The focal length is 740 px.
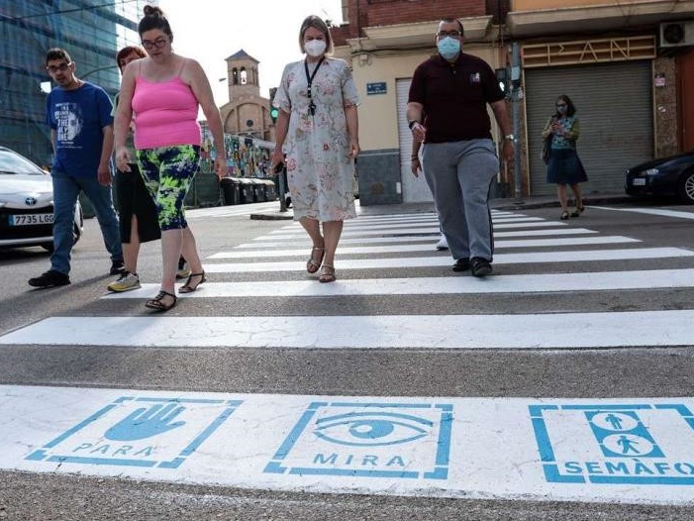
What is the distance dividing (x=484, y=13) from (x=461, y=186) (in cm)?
1519

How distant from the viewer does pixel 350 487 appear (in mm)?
1938

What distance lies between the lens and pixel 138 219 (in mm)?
5466

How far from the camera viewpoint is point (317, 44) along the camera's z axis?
5.26 m

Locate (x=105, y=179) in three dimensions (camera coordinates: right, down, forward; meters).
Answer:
(-1.92, -0.64, 5.88)

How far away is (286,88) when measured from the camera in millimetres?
5404

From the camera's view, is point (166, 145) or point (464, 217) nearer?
point (166, 145)

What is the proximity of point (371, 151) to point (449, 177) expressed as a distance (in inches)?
591

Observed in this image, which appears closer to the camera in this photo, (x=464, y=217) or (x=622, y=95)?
(x=464, y=217)

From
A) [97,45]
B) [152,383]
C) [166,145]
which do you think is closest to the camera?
[152,383]

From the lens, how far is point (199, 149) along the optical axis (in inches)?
190

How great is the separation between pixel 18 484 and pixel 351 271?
13.0ft

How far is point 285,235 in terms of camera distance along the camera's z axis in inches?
391

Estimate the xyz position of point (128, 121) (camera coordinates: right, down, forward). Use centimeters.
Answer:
(-142, -91, 480)

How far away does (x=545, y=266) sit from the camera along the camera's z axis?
219 inches

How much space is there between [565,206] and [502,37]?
1035 centimetres

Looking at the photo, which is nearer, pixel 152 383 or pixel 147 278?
pixel 152 383

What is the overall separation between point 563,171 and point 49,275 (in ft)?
22.6

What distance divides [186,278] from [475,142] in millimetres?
2441

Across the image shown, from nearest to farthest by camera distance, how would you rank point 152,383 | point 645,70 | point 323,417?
point 323,417, point 152,383, point 645,70

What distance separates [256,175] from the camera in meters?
58.7

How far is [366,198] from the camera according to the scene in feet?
67.2

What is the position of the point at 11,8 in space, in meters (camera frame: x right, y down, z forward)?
(-14.76, -11.08, 32.44)
